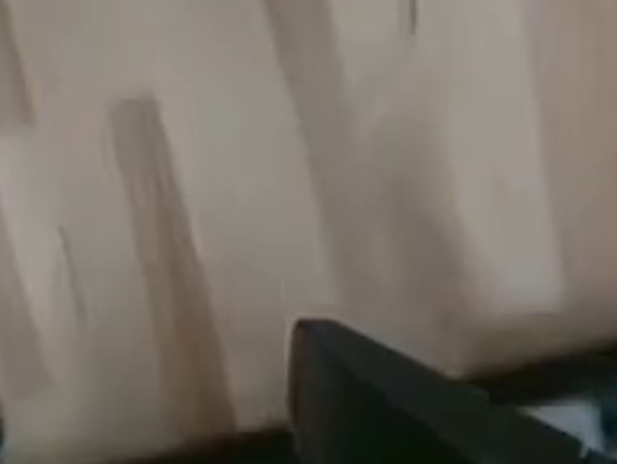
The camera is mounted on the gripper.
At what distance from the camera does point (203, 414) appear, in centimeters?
I'd say 34.8 cm.
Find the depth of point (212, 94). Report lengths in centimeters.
31.0 cm, roughly.
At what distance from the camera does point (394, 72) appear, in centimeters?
32.3 cm or so.
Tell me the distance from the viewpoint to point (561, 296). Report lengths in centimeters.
36.6 cm.
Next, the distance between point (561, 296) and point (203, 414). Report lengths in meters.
Best guess: 0.120 m.
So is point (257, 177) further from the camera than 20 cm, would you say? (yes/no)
Yes
